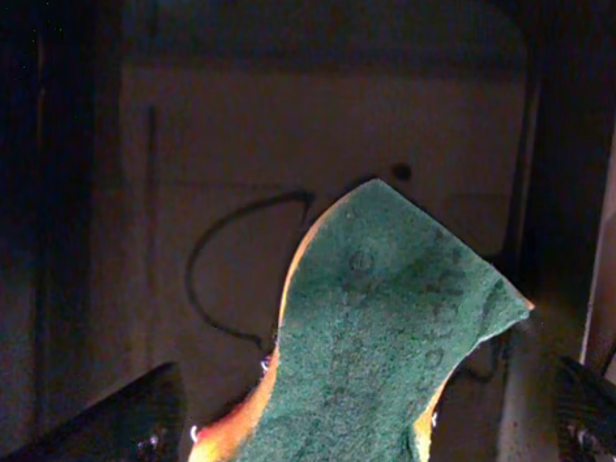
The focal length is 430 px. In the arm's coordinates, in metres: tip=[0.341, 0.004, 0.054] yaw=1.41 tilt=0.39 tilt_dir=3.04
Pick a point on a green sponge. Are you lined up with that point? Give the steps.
Green sponge: pixel (383, 324)
Spot straight below the gripper: (370, 335)
Error right in the picture: about 0.004 m
Error up in the picture: about 0.004 m
Picture right, in the arm's axes = (cos(yaw), sin(yaw)) = (cos(1.41), sin(1.41)) = (0.160, 0.987)
Picture up, in the arm's axes = (-sin(yaw), cos(yaw)) = (-0.987, 0.160)
Move = error right * picture right + error up * picture up = 0.004 * (0.160, 0.987) + 0.004 * (-0.987, 0.160) = (-0.003, 0.005) m
Goal = tip + move = (0.341, 0.004) + (-0.003, 0.005) = (0.338, 0.009) m
Distance to move = sqrt((-0.003)^2 + 0.005^2) = 0.006 m
Lined up (within 0.02 m)? 0.006 < 0.02, so yes
